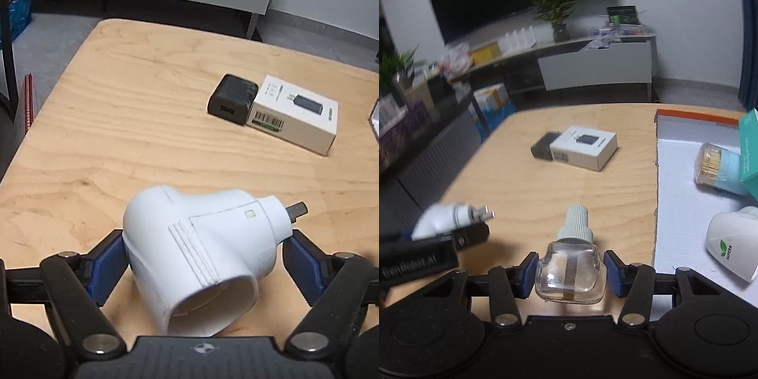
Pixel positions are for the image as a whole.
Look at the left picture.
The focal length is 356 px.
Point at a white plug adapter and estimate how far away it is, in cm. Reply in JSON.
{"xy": [199, 241], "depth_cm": 11.4}
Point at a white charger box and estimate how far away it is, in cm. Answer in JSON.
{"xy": [297, 113], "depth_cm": 28.5}
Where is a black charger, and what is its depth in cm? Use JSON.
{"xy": [232, 102], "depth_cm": 28.9}
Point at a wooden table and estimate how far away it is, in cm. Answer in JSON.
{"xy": [137, 127], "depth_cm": 27.0}
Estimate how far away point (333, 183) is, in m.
0.27
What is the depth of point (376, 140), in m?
0.33
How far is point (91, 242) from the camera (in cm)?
18.8
